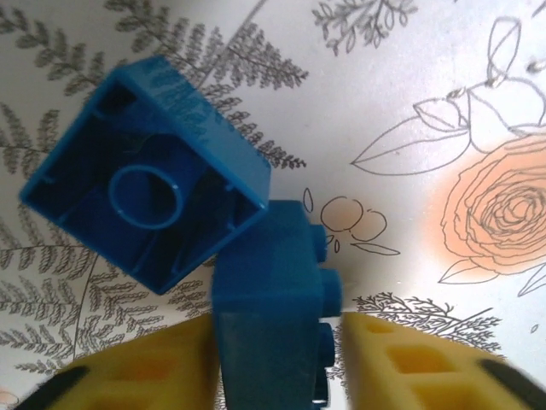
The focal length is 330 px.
In the real world, how wide is the blue brick @ 154,149, in mm? Format: JSON
Answer:
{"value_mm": 31}
